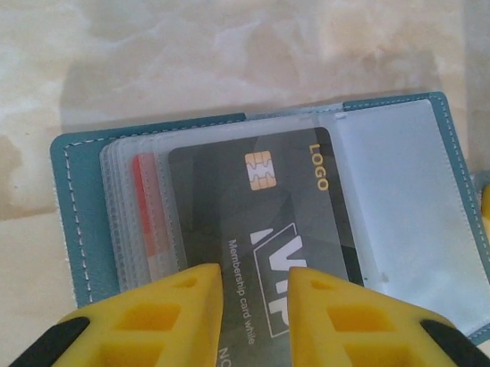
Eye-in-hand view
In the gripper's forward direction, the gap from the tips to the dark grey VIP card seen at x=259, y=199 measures 0.02 meters.
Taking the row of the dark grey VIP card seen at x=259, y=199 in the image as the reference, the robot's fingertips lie below it.
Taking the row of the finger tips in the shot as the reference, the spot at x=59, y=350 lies below it.
